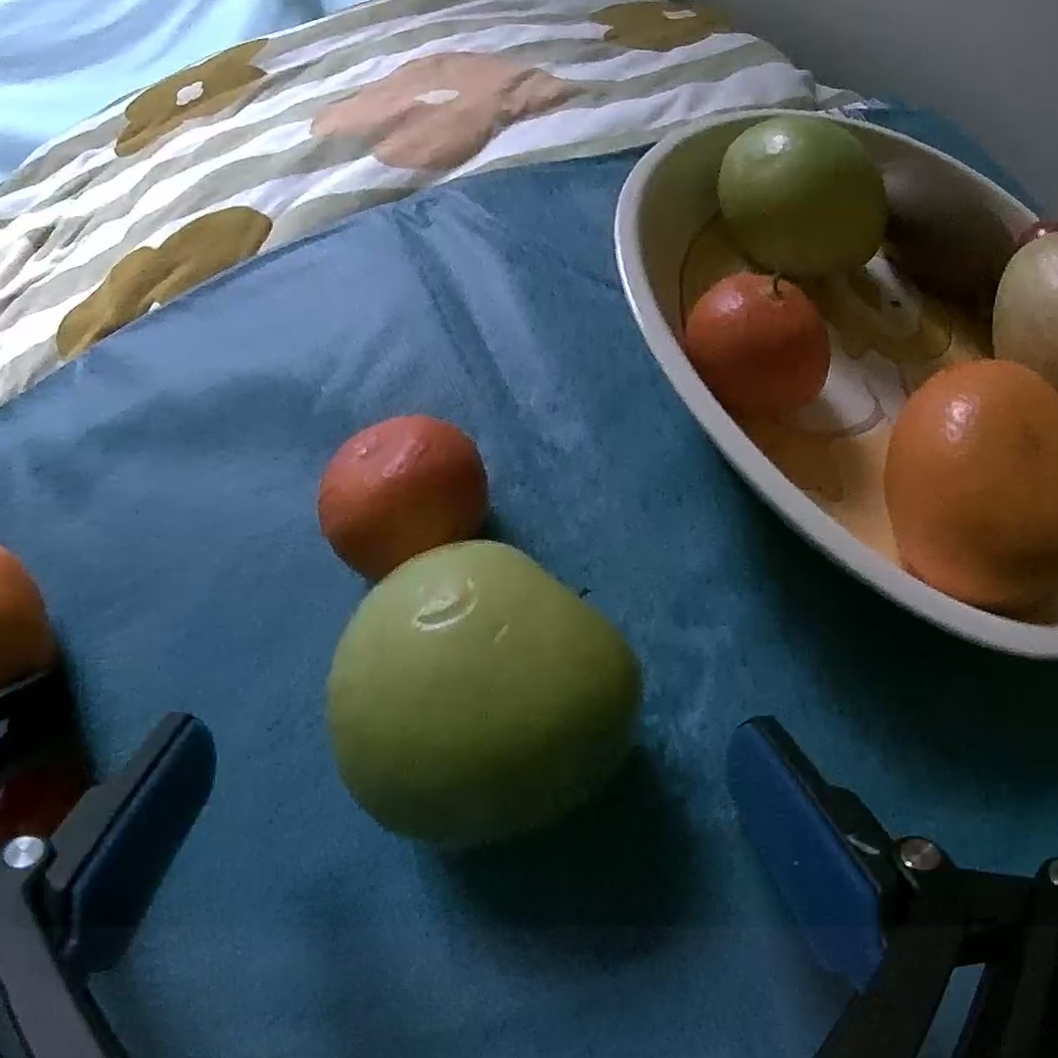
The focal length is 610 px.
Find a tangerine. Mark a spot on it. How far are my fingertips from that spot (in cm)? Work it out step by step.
Where the fingertips would meet: at (472, 714), depth ≈ 12.9 cm
Tangerine: at (403, 495), depth ≈ 12.2 cm
Ahead = object depth − fingertip depth = 12.2 − 12.9 = -0.7 cm
Right of the fingertips ≈ -1.4 cm
Down from the fingertips ≈ -4.7 cm
Total distance = √(ahead² + right² + down²) = √((-0.7)² + (-1.4)² + (-4.7)²) = 5.0 cm
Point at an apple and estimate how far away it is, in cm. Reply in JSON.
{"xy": [481, 694], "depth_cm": 8.5}
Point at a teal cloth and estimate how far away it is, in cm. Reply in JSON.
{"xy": [367, 963], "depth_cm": 11.2}
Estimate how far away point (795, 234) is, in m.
0.135
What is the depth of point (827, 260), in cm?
13.6
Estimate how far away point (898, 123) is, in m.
0.194
